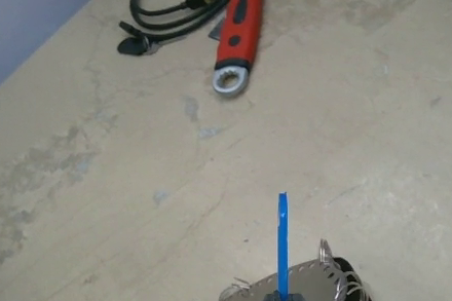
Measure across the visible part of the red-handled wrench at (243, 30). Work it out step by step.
Actual size ≈ 3.6 cm
Edge pixels: (223, 26), (259, 34)
Apparent size = √((259 - 223)² + (34 - 26)²) = 37 px
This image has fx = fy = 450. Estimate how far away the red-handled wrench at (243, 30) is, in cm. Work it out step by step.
Distance from the camera = focal length · actual size / apparent size = 450 · 3.6 / 37 = 43.8 cm
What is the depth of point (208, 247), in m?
0.340
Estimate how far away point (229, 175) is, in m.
0.364
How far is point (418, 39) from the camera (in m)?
0.362
